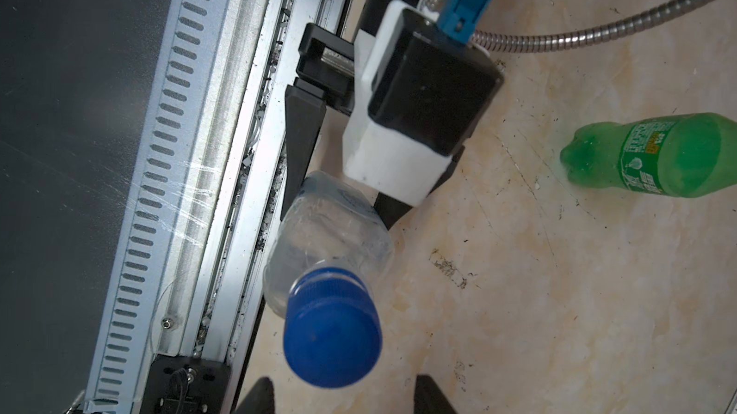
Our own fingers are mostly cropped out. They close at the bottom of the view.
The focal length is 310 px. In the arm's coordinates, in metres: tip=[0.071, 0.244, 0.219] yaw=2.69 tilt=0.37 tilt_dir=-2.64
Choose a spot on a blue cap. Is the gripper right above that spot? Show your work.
Blue cap: at (332, 330)
Where the gripper would land: (343, 389)
Error right in the image ≈ -0.004 m
Error up in the image ≈ 0.019 m
Image right, in the arm's axes = (cos(yaw), sin(yaw)) = (cos(2.69), sin(2.69)) = (-0.900, 0.436)
Image up, in the arm's axes = (-sin(yaw), cos(yaw)) = (-0.436, -0.900)
Move = error right * image right + error up * image up = -0.004 * (-0.900, 0.436) + 0.019 * (-0.436, -0.900) = (-0.005, -0.019) m
Goal = tip + move = (0.071, 0.244) + (-0.005, -0.019) = (0.066, 0.225) m
Length of the move = sqrt((-0.005)^2 + (-0.019)^2) = 0.01965 m
Lined up (within 0.02 m)? 0.01965 < 0.02, so yes
